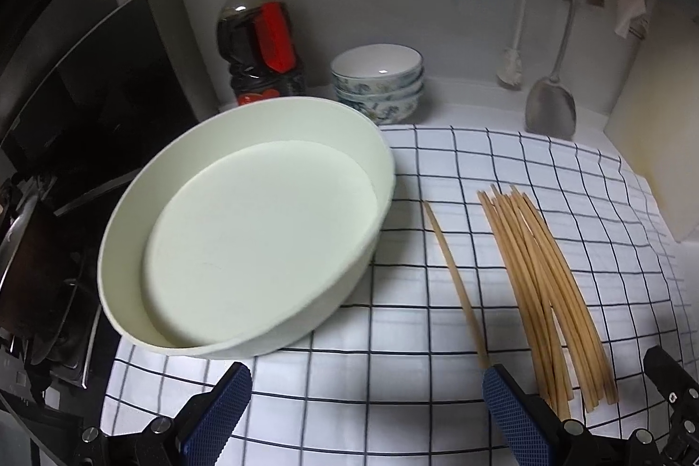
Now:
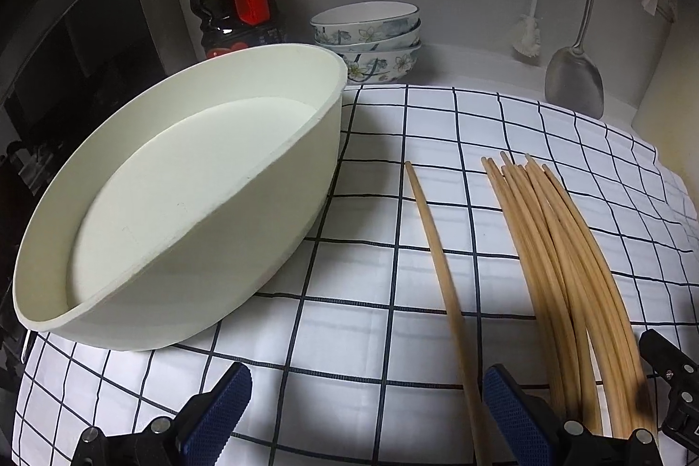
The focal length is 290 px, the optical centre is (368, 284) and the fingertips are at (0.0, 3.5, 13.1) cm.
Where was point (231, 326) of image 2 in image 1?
[322, 330]
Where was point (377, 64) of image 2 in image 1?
[391, 110]
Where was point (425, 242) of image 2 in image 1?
[444, 262]
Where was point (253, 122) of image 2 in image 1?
[298, 167]
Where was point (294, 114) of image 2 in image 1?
[331, 159]
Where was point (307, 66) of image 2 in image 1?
[339, 121]
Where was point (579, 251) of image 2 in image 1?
[549, 261]
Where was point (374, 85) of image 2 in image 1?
[388, 126]
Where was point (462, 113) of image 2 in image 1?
[460, 151]
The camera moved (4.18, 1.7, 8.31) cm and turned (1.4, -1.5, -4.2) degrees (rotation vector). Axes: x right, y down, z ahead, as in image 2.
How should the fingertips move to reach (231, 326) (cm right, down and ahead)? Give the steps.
Match in image 1: (322, 330)
Lens distortion: too large to triangulate
Depth by eye ≈ 14.6 cm
Right of the camera ≈ -7.5 cm
Down from the camera ≈ 2.3 cm
Offset = (right, down, depth) - fingertips = (-7.5, 2.3, 14.6) - (0.0, 3.5, 13.1) = (-7.5, -1.2, 1.5) cm
Would the fingertips close on that exact spot? no
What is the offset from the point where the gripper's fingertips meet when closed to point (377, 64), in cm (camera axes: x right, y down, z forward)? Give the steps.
Match in image 1: (391, 110)
Lens distortion: too large to triangulate
Depth by eye ≈ 22.7 cm
Right of the camera ≈ 0.9 cm
Down from the camera ≈ -21.7 cm
Offset = (right, down, depth) - fingertips = (0.9, -21.7, 22.7) - (0.0, 3.5, 13.1) = (0.9, -25.2, 9.6) cm
Would the fingertips close on that exact spot? no
